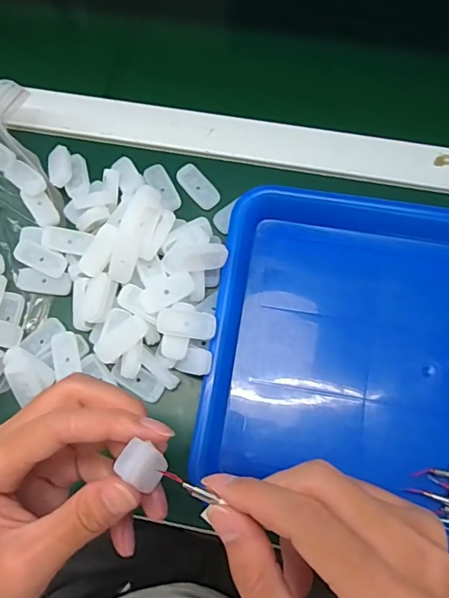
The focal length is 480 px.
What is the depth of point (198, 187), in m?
0.40
